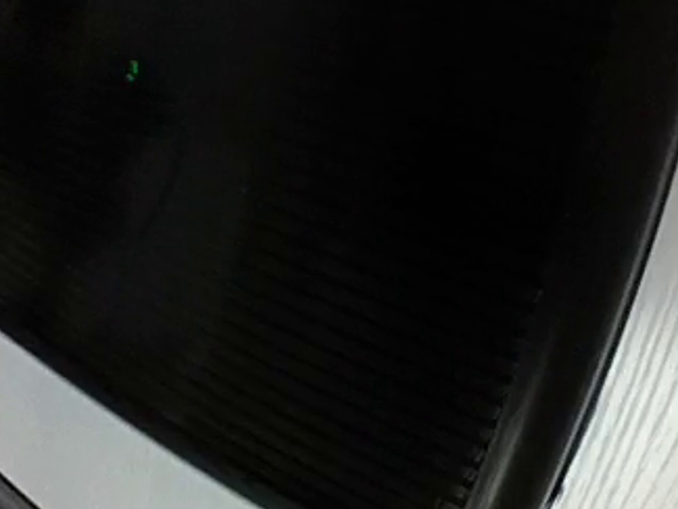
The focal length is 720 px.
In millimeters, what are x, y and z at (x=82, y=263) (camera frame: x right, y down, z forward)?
(-72, 3, 193)

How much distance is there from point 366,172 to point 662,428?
114mm

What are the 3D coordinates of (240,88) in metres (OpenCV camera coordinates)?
(-0.022, -0.037, 0.155)

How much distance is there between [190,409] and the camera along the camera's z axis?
7.09 inches

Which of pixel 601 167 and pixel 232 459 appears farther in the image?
pixel 232 459

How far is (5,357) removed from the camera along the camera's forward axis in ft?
1.107

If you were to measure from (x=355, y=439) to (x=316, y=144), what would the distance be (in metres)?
0.064

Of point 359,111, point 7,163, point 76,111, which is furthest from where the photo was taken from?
point 7,163

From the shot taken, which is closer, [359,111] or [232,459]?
[359,111]

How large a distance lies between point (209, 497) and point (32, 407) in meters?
0.117

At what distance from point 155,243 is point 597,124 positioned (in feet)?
0.360

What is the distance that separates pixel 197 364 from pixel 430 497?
2.64 inches

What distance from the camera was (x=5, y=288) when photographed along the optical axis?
0.215 meters

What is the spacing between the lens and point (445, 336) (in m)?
0.139

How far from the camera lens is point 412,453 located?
147mm

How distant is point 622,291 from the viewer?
5.06 inches

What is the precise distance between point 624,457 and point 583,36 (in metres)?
0.126

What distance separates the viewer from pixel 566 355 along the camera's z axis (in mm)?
131

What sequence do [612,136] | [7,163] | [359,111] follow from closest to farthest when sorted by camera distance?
[612,136] < [359,111] < [7,163]

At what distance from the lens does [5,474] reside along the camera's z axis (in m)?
0.364

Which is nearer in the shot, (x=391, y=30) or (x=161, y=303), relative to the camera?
(x=391, y=30)

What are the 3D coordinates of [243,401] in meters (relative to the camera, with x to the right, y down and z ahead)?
(-0.023, 0.036, 0.170)

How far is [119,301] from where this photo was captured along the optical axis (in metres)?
0.187
